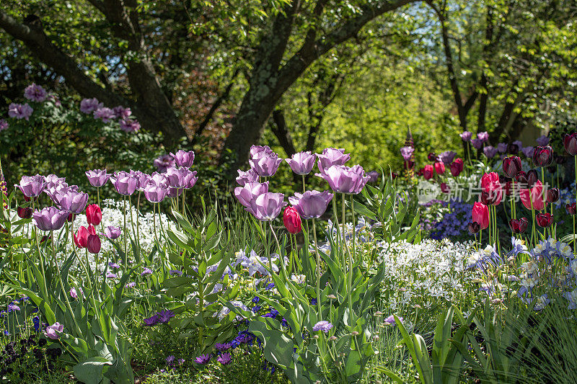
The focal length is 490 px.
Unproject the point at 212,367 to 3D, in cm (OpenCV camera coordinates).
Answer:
(-37, 84, 236)

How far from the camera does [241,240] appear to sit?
139 inches

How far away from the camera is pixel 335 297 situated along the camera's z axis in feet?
6.27

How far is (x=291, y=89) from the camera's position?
31.4ft

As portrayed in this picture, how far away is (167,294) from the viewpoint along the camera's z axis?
2.30m

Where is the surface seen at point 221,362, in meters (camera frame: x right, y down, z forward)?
(-0.29, 0.74, 2.14)

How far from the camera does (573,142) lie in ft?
8.15

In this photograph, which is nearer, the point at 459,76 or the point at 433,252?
the point at 433,252

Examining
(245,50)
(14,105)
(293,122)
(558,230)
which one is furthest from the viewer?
(293,122)

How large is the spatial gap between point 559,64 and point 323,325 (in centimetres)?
921

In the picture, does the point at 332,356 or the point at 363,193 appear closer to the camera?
the point at 332,356

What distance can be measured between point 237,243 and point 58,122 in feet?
16.3

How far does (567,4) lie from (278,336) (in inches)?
452

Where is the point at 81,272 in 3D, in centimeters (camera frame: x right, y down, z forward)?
(-137, 53, 323)

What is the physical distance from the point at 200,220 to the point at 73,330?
779mm

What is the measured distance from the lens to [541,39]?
934 centimetres

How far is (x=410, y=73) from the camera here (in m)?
9.45

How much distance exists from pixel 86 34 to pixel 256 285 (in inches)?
228

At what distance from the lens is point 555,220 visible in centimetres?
425

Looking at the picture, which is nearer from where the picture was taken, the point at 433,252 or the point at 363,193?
the point at 433,252

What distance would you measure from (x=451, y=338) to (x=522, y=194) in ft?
3.80

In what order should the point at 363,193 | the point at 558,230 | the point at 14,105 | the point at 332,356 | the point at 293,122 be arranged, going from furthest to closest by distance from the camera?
the point at 293,122, the point at 14,105, the point at 558,230, the point at 363,193, the point at 332,356

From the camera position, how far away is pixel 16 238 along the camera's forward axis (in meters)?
2.95
